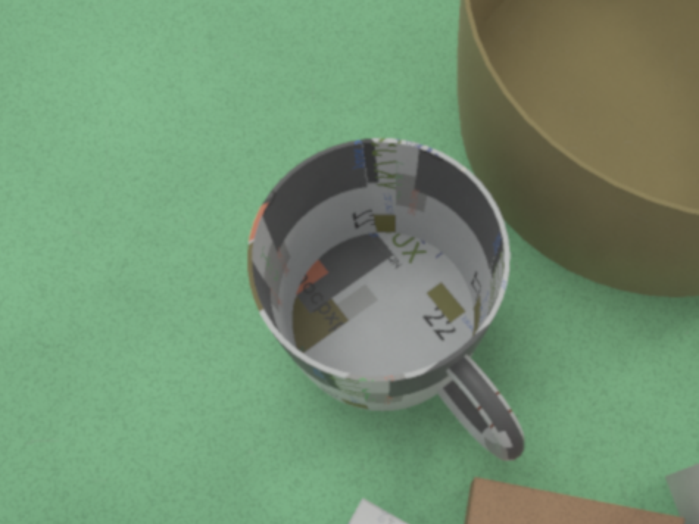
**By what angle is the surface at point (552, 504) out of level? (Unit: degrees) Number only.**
0

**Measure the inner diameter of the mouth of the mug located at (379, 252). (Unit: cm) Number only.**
9.1

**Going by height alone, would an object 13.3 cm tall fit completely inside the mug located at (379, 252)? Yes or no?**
no

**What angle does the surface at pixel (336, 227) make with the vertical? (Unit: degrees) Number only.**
5

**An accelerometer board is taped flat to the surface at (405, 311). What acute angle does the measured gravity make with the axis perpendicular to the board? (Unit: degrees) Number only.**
0

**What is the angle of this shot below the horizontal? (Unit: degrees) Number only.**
68

